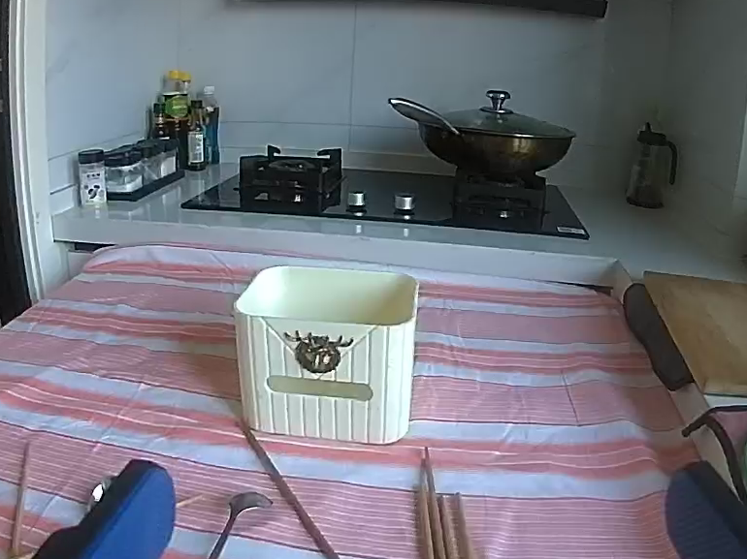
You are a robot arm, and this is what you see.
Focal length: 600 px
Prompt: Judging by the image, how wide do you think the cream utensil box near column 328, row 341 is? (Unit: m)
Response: 0.158 m

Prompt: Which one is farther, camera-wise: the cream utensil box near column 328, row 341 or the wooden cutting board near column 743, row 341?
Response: The wooden cutting board

